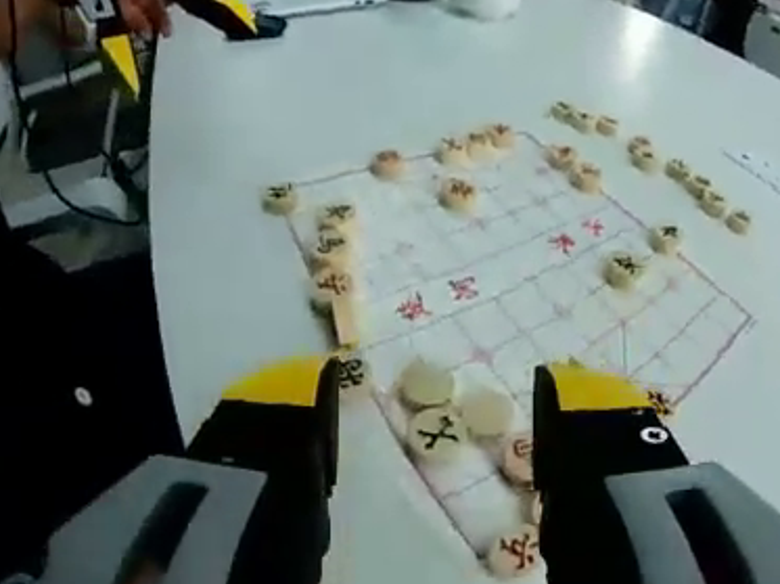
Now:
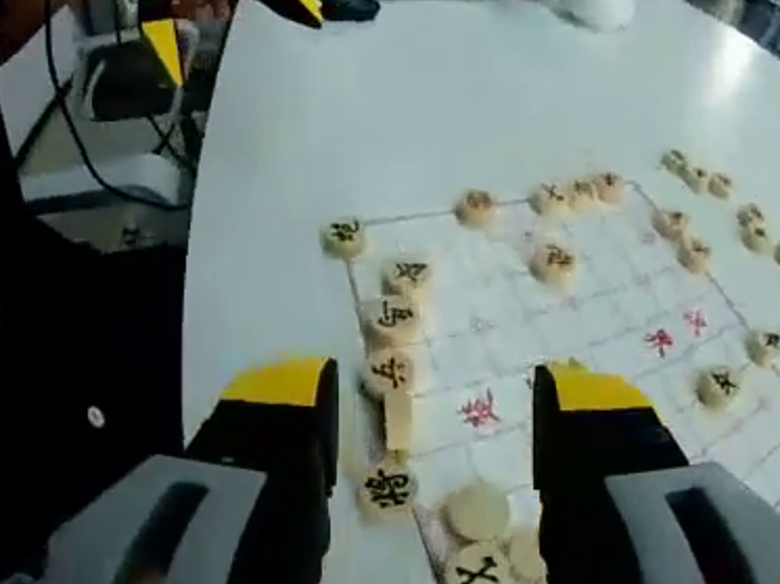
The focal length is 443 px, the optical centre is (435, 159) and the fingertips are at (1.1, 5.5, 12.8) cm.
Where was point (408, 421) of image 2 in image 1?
[354, 320]
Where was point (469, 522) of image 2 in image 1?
[419, 390]
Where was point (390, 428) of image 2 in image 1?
[339, 327]
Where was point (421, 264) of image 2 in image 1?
[346, 206]
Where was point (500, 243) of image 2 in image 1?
[411, 187]
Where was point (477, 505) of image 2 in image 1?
[424, 377]
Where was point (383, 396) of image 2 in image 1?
[330, 305]
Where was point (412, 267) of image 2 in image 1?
[339, 208]
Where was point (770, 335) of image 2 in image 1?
[667, 228]
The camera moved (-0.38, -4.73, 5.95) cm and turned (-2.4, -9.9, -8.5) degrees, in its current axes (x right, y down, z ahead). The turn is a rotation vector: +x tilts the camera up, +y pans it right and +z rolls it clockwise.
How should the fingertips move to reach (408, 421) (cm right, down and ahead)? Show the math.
Match in image 1: (354, 320)
Lens distortion: too large to triangulate
Estimated depth ≈ 17.6 cm
Right of the camera ≈ -1.2 cm
Down from the camera ≈ 11.9 cm
Offset = (right, down, depth) − fingertips = (-1.2, 11.9, 17.6) − (1.1, 5.5, 12.8) = (-2.3, 6.4, 4.8) cm
Between the fingers? no
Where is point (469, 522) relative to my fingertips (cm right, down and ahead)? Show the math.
Match in image 1: (419, 390)
Lens distortion: too large to triangulate
Estimated depth ≈ 14.1 cm
Right of the camera ≈ 1.5 cm
Down from the camera ≈ 15.4 cm
Offset = (right, down, depth) − fingertips = (1.5, 15.4, 14.1) − (1.1, 5.5, 12.8) = (0.4, 9.9, 1.3) cm
Between the fingers? no
